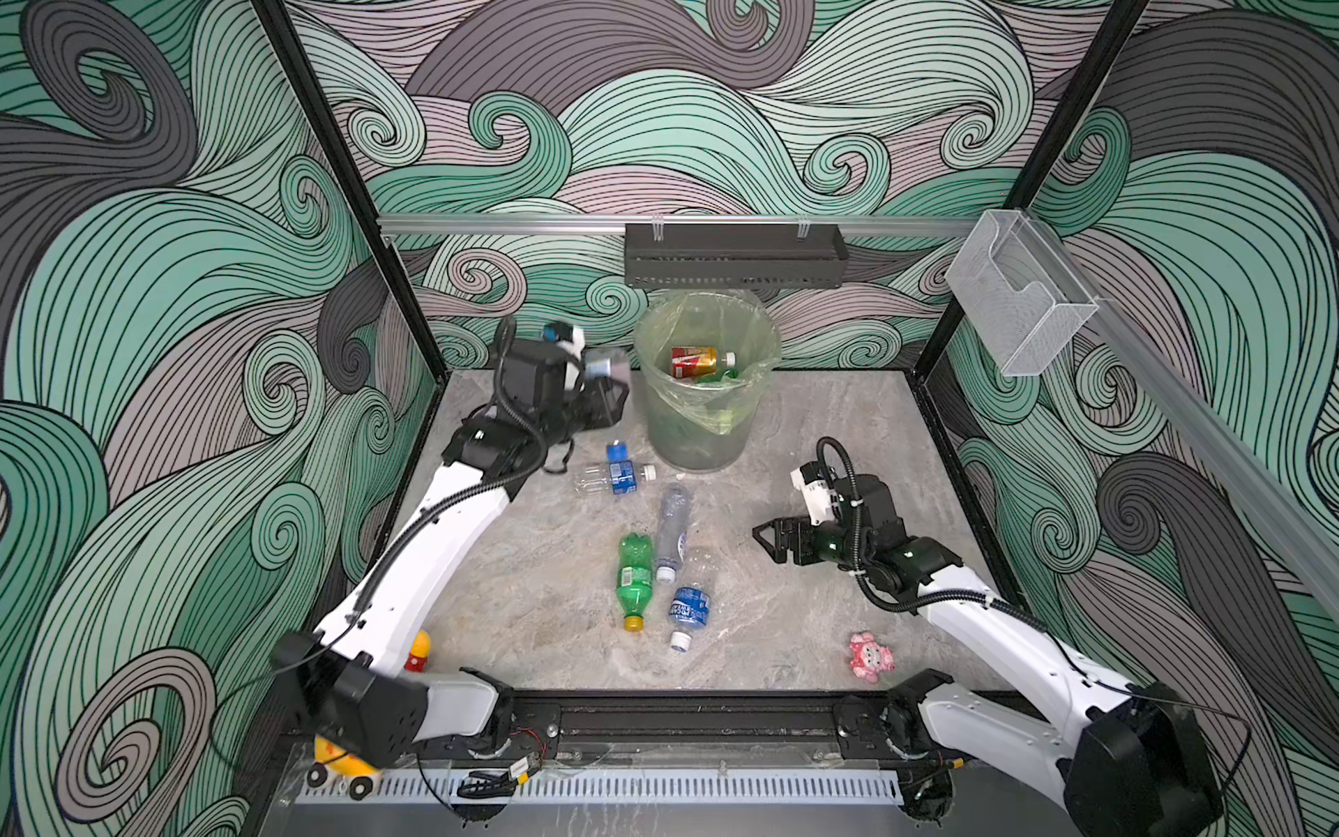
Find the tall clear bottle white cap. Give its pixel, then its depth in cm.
(678, 507), 98.3 cm
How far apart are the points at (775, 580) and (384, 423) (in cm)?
83.0
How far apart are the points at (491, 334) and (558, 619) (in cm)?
66.8
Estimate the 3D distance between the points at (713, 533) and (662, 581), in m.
0.15
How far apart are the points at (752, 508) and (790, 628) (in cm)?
23.3
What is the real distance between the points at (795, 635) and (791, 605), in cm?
4.9
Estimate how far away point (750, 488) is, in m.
1.02
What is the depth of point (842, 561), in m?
0.69
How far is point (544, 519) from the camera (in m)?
0.98
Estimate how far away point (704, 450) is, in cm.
99.7
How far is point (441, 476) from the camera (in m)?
0.49
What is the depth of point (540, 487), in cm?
102.6
